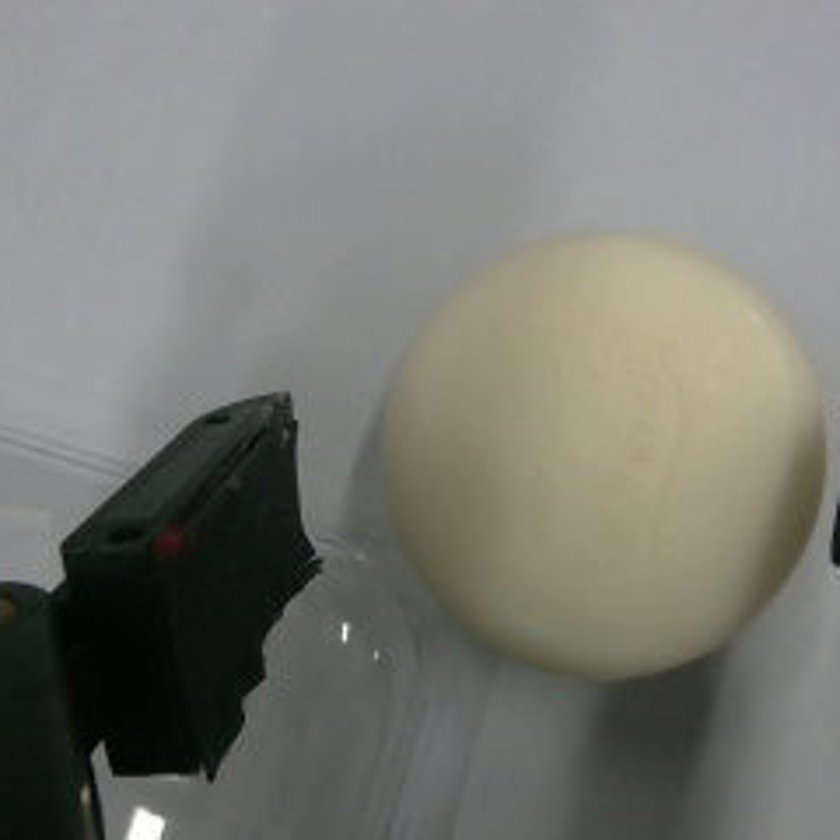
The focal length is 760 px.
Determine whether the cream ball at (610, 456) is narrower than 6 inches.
Yes.
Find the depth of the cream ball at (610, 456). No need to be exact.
I'd say 11 centimeters.
